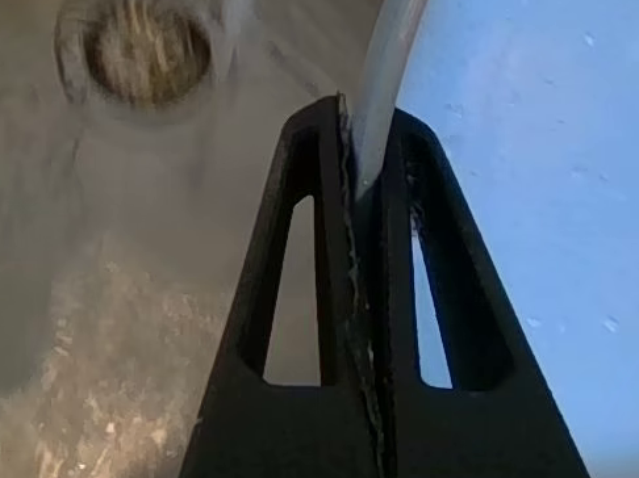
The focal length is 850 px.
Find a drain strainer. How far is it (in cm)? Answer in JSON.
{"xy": [136, 26], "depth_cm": 56.8}
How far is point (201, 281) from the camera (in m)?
0.530
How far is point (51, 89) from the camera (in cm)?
54.3
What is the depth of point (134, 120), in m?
0.550
